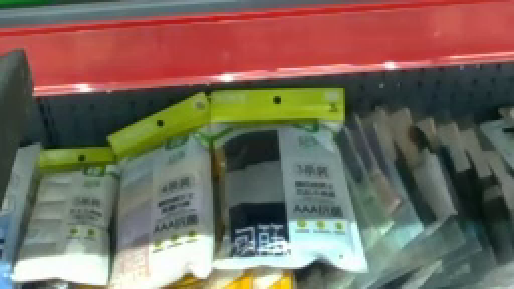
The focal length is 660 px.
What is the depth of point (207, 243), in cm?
65.3
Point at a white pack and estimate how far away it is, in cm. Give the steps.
Location: (65, 253)
Opposite edges: (31, 211), (111, 220)
Span in pixels = sqrt((111 - 31)^2 + (220 - 211)^2) = 81 px
Actual span ≈ 8.6 cm
Distance = focal length * actual span / span in pixels = 660 * 8.6 / 81 = 70.1 cm
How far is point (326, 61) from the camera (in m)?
0.410
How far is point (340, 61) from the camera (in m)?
0.412
